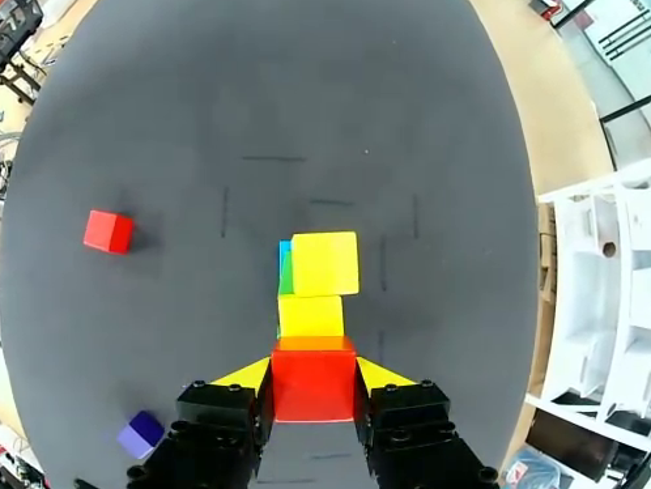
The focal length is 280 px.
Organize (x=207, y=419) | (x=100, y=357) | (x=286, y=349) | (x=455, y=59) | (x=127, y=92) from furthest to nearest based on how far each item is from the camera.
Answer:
(x=455, y=59) → (x=127, y=92) → (x=100, y=357) → (x=286, y=349) → (x=207, y=419)

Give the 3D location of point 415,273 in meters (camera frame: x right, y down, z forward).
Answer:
(0.076, 0.024, 0.225)

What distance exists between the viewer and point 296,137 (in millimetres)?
224

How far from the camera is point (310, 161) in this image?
0.22m

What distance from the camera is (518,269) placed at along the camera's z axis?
24.4cm

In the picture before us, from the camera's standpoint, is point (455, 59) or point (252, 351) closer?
point (252, 351)

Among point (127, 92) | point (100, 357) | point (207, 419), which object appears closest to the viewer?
point (207, 419)

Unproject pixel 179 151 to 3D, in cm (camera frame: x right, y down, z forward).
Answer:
(-12.6, -8.4, 20.8)

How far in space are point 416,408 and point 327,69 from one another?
0.922 ft

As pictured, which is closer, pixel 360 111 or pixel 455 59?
pixel 360 111

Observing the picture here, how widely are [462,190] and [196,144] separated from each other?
24.7 cm

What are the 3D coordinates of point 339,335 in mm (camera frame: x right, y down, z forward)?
(6, 43, 125)

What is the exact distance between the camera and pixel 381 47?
25.0 centimetres

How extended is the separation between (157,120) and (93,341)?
21.6 cm

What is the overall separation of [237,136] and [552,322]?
1.59 m

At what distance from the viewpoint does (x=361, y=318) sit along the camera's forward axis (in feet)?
0.71

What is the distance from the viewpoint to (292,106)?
22.7 cm

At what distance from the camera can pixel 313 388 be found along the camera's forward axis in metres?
0.10

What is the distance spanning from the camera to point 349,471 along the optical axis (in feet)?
0.65

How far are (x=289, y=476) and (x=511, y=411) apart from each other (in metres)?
0.26

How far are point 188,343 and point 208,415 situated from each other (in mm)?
152

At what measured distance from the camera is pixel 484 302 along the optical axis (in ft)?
0.77

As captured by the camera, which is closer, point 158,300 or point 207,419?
point 207,419
